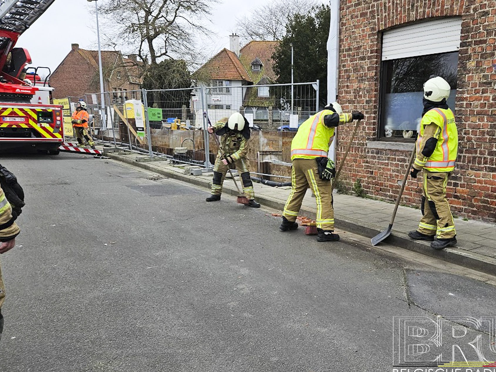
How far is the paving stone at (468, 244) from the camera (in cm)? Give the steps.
Edge pixels: (457, 241), (481, 246)
Real size ≈ 28.9 cm
Apparent size = √((481 - 457)² + (246 - 241)²) = 25 px
Focal length ≈ 440 px
Depth = focal length × real size / apparent size = 440 × 28.9 / 25 = 508.6 cm
